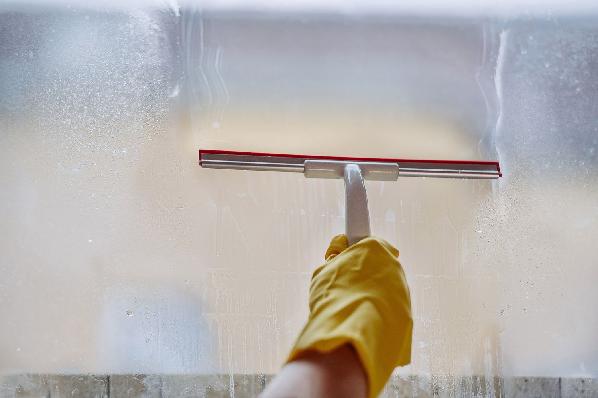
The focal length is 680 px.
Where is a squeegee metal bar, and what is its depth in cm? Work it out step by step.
Position in the image: (299, 159)
Endpoints: (199, 159), (498, 171)
Apparent size = √((498 - 199)² + (171 - 159)²) = 299 px
Real size ≈ 32.1 cm
Depth = focal length × real size / apparent size = 680 × 32.1 / 299 = 73.0 cm
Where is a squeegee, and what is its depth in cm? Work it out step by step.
Position in the image: (350, 176)
Endpoints: (199, 164), (498, 176)
Apparent size = √((498 - 199)² + (176 - 164)²) = 299 px
Real size ≈ 31.8 cm
Depth = focal length × real size / apparent size = 680 × 31.8 / 299 = 72.3 cm
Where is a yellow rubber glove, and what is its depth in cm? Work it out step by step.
Position in the image: (360, 308)
Endpoints: (343, 235), (372, 397)
Apparent size = √((372 - 343)² + (397 - 235)²) = 165 px
Real size ≈ 13.5 cm
Depth = focal length × real size / apparent size = 680 × 13.5 / 165 = 55.6 cm
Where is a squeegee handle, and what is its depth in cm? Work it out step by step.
Position in the image: (355, 205)
Endpoints: (352, 163), (357, 241)
Apparent size = √((357 - 352)² + (241 - 163)²) = 78 px
Real size ≈ 7.6 cm
Depth = focal length × real size / apparent size = 680 × 7.6 / 78 = 66.3 cm
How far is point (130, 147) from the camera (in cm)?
79.2
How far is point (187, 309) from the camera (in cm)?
76.0
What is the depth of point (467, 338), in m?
0.784
